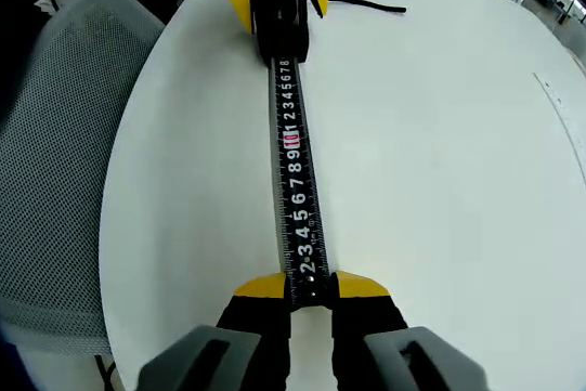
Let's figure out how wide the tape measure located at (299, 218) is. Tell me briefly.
About 2.5 cm across.
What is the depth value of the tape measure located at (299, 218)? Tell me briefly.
12.7 cm.
